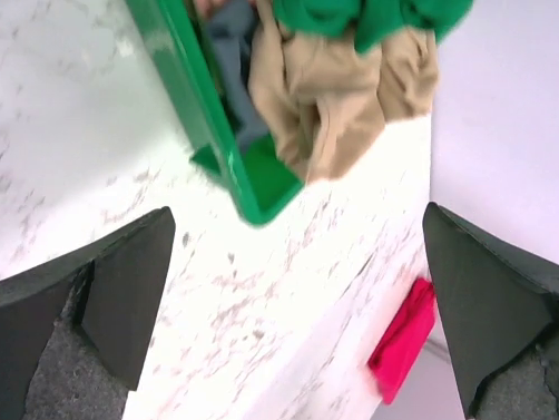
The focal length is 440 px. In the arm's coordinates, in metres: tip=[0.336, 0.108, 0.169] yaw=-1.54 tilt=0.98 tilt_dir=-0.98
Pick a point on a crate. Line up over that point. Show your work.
Crate: at (262, 185)
Spot straight below the gripper: (73, 124)
Offset right in the picture ≈ 0.103 m
Offset up in the picture ≈ -0.066 m
Picture right, in the arm's axes = (cos(yaw), sin(yaw)) = (cos(-1.54), sin(-1.54)) = (0.031, -1.000)
Picture up, in the arm's axes = (-sin(yaw), cos(yaw)) = (1.000, 0.031)
Move = offset right * picture right + offset up * picture up = 0.103 * (0.031, -1.000) + (-0.066) * (1.000, 0.031) = (-0.063, -0.105) m
Target = tip + move = (0.336, 0.108) + (-0.063, -0.105) = (0.273, 0.003) m
Length of the move = sqrt((-0.063)^2 + (-0.105)^2) = 0.122 m
Lined up before moving (within 0.02 m)? 0.122 >= 0.02, so no
